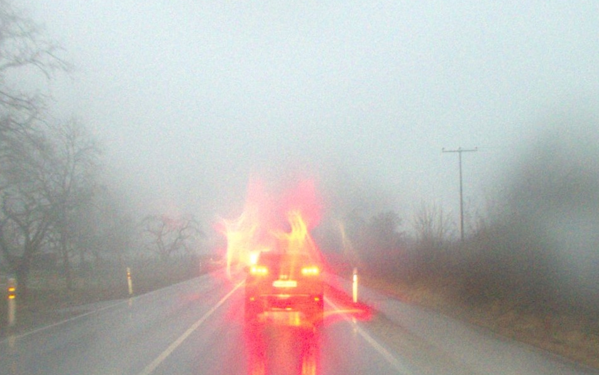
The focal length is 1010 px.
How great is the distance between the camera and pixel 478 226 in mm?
33515

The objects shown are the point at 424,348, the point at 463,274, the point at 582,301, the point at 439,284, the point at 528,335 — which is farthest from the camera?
the point at 439,284

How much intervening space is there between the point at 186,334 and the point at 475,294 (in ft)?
50.4

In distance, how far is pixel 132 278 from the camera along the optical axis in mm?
41773

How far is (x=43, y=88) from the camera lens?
27.6 m

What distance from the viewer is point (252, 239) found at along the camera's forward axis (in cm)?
2127

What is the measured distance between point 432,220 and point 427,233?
0.59 meters

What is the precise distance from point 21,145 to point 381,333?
472 inches

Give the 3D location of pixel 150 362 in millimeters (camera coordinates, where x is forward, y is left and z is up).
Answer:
(13610, 2010, -2253)

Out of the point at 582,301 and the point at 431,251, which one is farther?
the point at 431,251

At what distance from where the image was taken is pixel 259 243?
836 inches

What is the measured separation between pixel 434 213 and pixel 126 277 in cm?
1363

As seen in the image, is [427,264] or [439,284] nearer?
[439,284]

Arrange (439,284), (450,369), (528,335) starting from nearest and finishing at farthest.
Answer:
(450,369), (528,335), (439,284)

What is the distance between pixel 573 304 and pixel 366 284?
1008 centimetres

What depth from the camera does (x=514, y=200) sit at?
30.7 m

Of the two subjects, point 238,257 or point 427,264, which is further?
point 427,264

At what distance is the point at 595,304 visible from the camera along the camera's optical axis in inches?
895

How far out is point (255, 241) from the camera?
21287 mm

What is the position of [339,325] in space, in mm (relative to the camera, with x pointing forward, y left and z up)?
(21213, -846, -2763)

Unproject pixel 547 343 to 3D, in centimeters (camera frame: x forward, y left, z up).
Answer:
(1981, -489, -293)

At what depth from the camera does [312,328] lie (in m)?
21.1

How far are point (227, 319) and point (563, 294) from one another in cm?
888
